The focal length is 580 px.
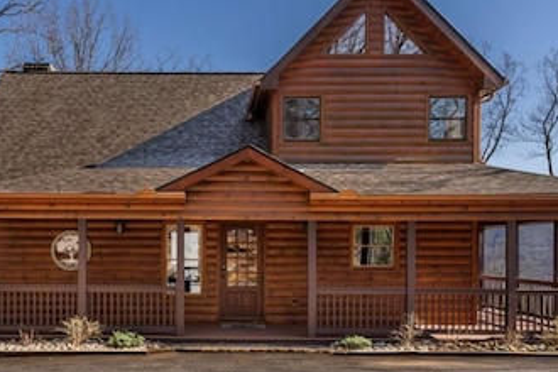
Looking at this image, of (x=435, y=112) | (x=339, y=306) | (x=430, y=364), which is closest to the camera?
(x=430, y=364)

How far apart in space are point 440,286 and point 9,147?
12.1m

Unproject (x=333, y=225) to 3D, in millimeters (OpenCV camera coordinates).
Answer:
(1371, 1047, 15152)

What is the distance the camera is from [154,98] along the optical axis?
18299 mm

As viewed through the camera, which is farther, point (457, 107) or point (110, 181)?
point (457, 107)

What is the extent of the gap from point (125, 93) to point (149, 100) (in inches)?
36.6

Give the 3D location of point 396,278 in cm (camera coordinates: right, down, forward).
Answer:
(294, 237, 1504)

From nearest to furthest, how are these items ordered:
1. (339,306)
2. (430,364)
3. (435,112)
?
(430,364) < (339,306) < (435,112)

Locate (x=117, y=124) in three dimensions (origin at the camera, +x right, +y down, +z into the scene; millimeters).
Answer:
(-4743, -1812, 16759)

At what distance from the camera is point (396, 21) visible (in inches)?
636

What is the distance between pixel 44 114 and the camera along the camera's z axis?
17087mm

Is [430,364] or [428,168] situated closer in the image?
[430,364]

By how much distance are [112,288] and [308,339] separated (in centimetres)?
452

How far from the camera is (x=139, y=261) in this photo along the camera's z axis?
14.4m

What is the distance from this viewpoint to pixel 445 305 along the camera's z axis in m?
14.3

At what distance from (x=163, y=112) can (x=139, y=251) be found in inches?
196

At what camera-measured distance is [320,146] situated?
15.8 m

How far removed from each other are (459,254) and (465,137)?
3.09 metres

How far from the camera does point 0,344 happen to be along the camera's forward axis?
11329mm

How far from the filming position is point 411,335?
1258cm

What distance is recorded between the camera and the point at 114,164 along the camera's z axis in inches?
577

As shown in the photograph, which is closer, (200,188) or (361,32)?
(200,188)

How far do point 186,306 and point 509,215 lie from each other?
307 inches
